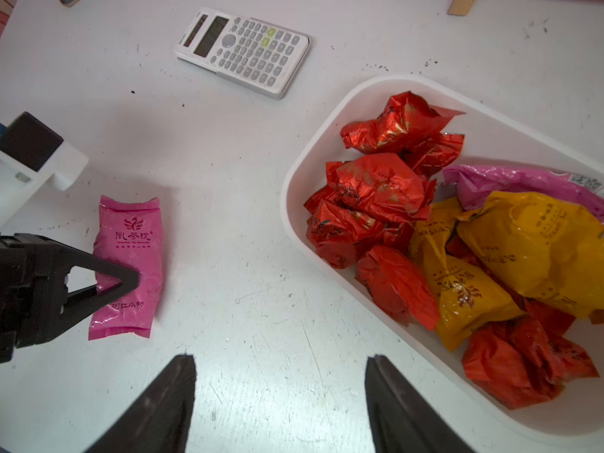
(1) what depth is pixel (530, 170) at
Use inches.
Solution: 7.5 in.
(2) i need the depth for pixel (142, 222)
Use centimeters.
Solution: Maybe 25.8 cm.
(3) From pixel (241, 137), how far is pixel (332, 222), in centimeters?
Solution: Just about 17.1 cm.
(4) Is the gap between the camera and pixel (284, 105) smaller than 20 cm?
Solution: no
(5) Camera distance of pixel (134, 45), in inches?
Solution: It's roughly 14.3 in from the lens.
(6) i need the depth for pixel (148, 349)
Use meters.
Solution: It's 0.257 m away.
